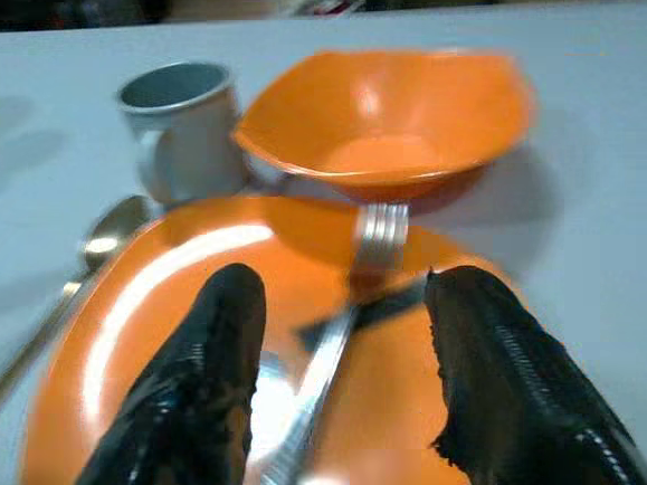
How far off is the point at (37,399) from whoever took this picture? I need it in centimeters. 20.3 cm
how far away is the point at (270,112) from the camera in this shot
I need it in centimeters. 31.9 cm
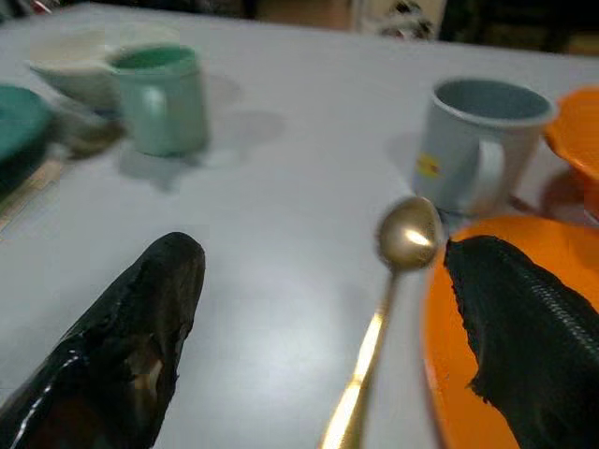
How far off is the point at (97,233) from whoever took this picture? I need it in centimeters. 27.2 cm
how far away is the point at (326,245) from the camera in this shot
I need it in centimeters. 26.4 cm
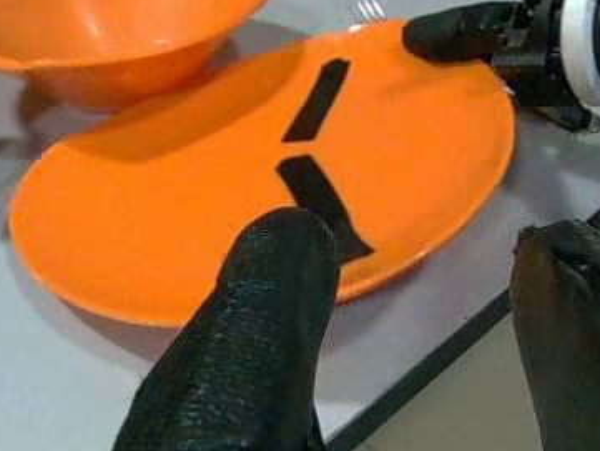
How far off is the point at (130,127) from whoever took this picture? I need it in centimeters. 36.6 cm
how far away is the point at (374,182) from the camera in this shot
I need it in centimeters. 30.7 cm
